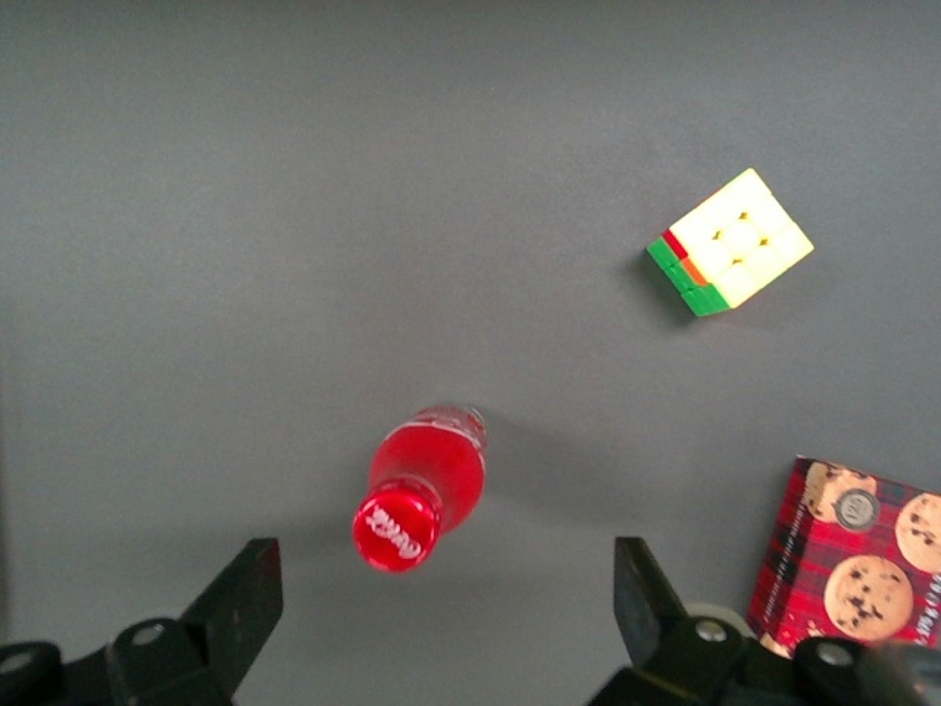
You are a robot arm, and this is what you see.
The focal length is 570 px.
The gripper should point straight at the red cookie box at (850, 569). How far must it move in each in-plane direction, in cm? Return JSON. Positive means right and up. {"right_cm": 21.9, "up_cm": -8.9}
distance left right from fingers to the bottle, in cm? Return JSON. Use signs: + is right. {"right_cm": -1.0}
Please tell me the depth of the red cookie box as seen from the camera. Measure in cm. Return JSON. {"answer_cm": 31.6}
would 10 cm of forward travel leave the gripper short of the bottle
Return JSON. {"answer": false}
